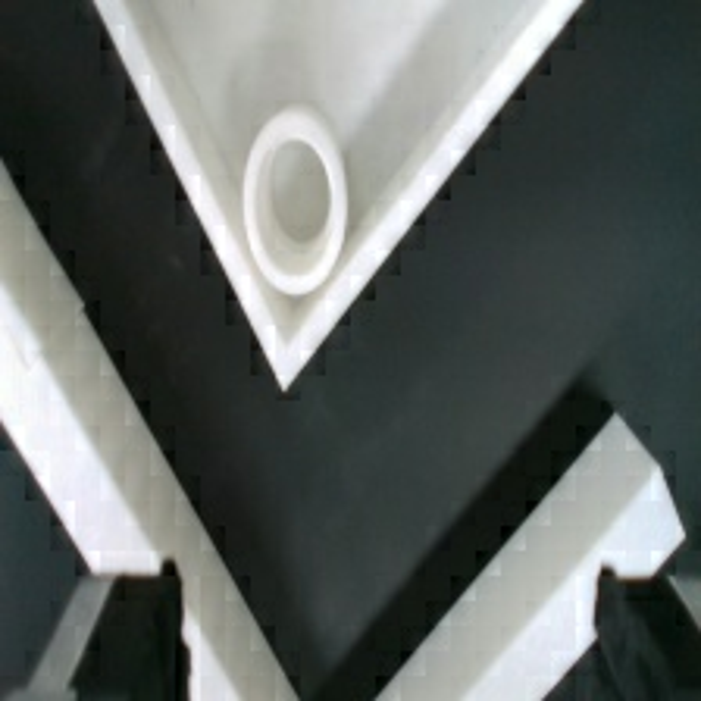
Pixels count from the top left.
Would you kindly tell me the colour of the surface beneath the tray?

The surface is dark grey, nearly black.

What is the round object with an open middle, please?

A white ring

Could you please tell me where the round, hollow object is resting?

In the corner of the white tray

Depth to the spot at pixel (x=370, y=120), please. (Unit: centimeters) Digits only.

17.9

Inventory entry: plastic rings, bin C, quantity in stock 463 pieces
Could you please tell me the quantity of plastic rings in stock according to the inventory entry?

463 pieces

